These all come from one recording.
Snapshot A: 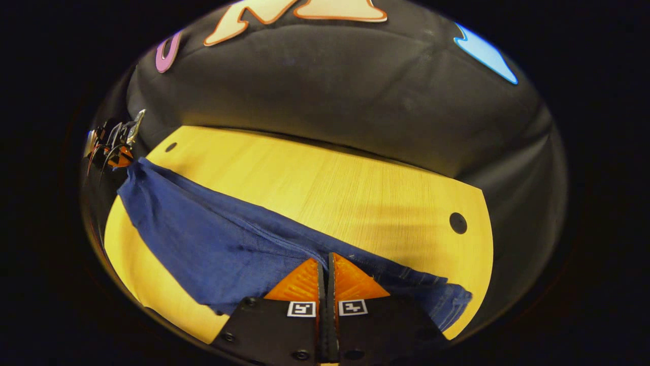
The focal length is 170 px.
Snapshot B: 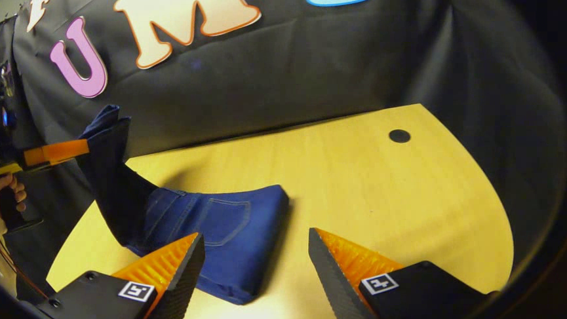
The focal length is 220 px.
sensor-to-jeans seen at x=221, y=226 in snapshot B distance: 0.343 metres
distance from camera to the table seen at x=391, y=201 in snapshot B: 0.340 metres
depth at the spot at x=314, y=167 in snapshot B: 0.471 metres
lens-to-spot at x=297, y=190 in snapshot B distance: 0.434 metres
